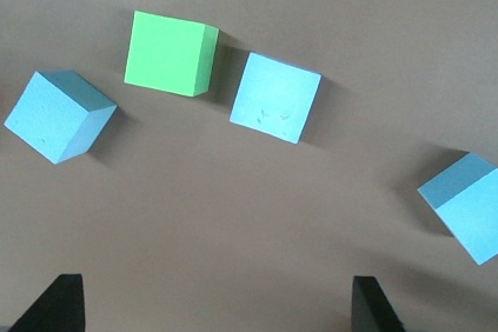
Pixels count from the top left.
<question>Assuming the fingertips can cover 10 cm in a straight line, is the light blue block at 274,98 close enough for them to reach? Answer yes or no.</question>
<answer>no</answer>
<question>Looking from the green cube at 170,57 in the image, is the light blue cube at 60,113 up or down?</question>
<answer>down</answer>
<question>which way should the light blue cube at 60,113 move sideways to be horizontally centered in the image? one word please.</question>
<answer>right</answer>
<question>Imagine someone sliding the light blue cube at 60,113 over to the green cube at 170,57. Right or left, in the image?</question>
<answer>right</answer>
